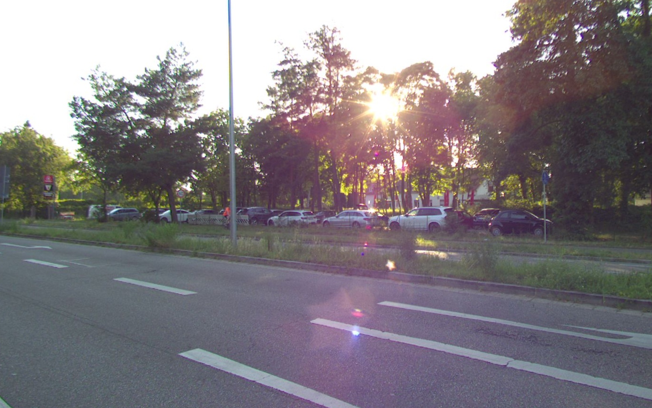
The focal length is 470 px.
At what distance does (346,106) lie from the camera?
152 feet

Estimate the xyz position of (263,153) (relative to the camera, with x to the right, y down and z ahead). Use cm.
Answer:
(-726, -574, 5606)

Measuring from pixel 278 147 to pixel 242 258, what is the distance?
47798 millimetres

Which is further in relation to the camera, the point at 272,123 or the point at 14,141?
the point at 14,141

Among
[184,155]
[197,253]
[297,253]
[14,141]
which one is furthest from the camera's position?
[14,141]

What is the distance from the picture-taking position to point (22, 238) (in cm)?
2545

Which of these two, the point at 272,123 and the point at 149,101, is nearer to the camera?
the point at 149,101

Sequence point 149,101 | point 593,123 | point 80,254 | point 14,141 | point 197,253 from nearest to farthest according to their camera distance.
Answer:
point 197,253, point 80,254, point 593,123, point 149,101, point 14,141

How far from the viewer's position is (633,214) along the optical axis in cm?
3246

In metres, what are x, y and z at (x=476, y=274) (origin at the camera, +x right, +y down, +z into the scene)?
(2.70, 1.23, 8.31)

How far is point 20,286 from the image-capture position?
31.8ft

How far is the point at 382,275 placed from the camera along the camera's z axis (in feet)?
30.7

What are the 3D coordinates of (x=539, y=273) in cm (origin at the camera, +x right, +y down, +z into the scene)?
(373, 118, 797)

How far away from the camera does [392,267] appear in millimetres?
9524

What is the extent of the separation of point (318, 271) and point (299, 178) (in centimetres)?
4435

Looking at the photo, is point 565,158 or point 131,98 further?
point 131,98

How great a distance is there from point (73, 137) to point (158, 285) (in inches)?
1386

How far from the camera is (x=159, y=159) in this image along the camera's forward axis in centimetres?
3793

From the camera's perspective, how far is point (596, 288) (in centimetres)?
687

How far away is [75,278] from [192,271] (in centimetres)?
233

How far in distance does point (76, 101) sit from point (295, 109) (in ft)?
68.5

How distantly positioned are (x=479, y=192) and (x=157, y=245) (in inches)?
2667

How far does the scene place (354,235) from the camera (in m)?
28.3
